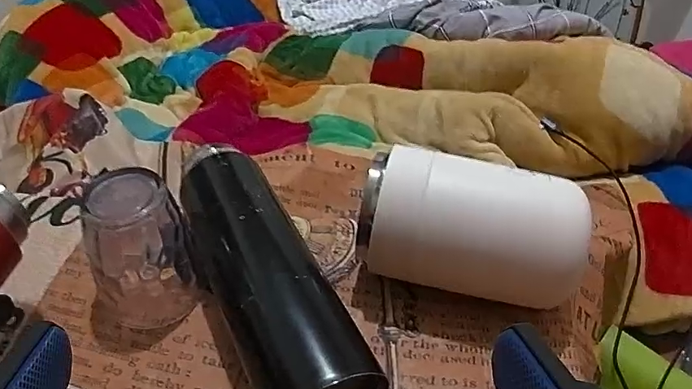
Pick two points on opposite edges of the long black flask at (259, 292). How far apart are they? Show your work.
Actual span ≈ 5.5 cm
Endpoints: (222, 310), (316, 267)
Apparent span = sqrt((316 - 222)^2 + (310 - 267)^2) = 103 px
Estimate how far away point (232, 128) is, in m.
0.628
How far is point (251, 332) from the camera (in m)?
0.239
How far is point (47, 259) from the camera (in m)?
0.351
